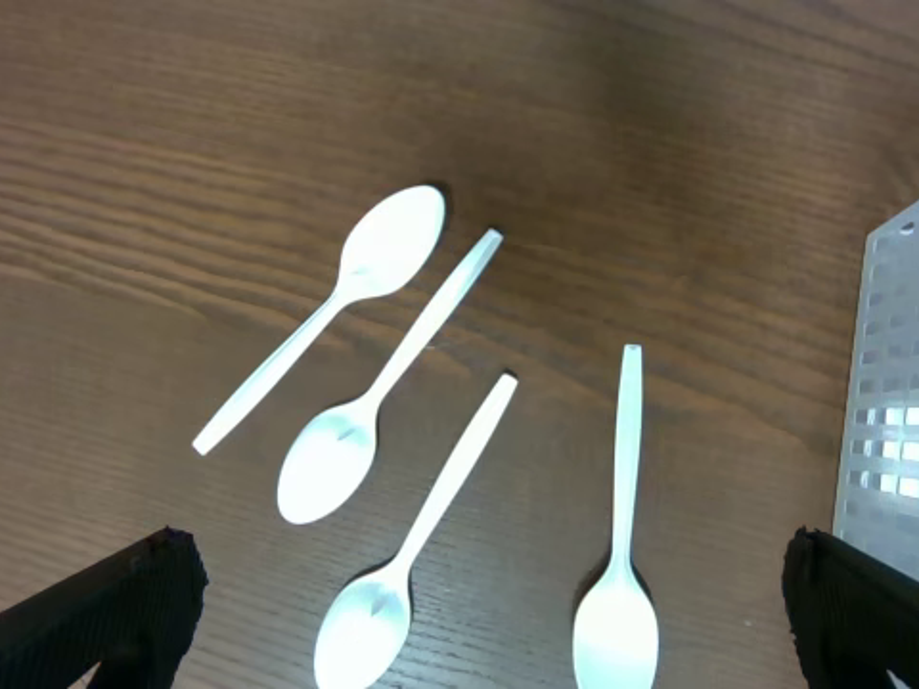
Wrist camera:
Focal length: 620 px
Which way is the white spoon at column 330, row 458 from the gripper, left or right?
left
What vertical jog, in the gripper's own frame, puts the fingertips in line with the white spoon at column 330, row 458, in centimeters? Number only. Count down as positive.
10.5
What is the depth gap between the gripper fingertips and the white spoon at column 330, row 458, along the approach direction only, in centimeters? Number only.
17.0
